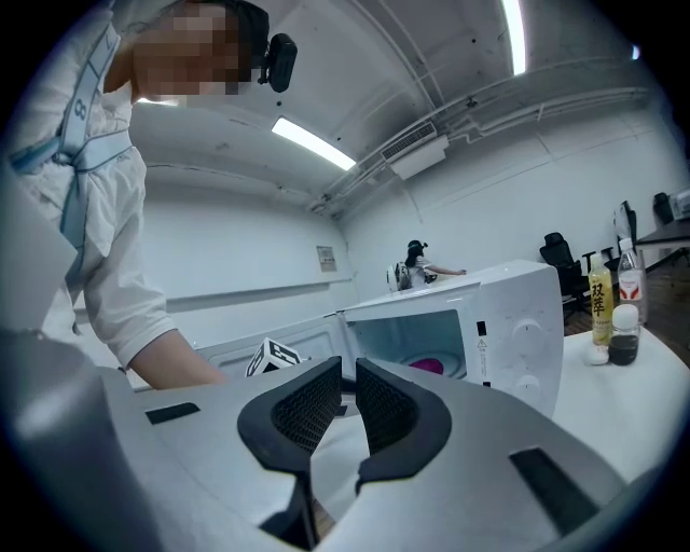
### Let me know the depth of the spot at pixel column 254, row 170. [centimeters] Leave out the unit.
195

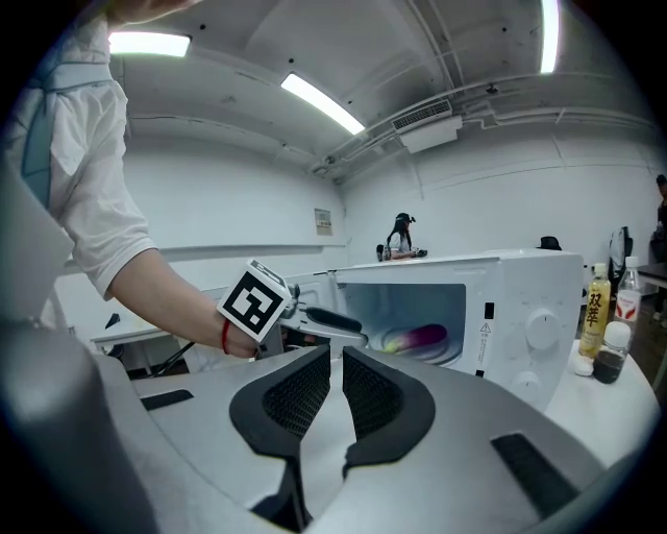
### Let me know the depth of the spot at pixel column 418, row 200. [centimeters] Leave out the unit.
242

